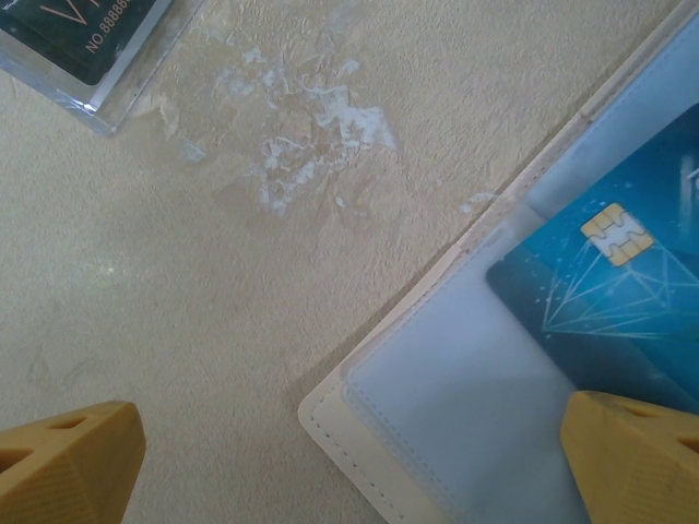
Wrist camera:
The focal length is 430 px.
Q1. How far does the dark card at pixel column 76, row 33 sit from the spot at pixel column 233, row 85?
A1. 44 mm.

Q2. Is the blue card at pixel column 623, row 283 less than 200 mm away from where the picture was taken?
A2. Yes.

Q3. Need depth of the spot at pixel column 691, row 201 from the camera.
A3. 81 mm.

Q4. From the camera, how far is the spot at pixel column 462, row 153?
A4. 111 mm.

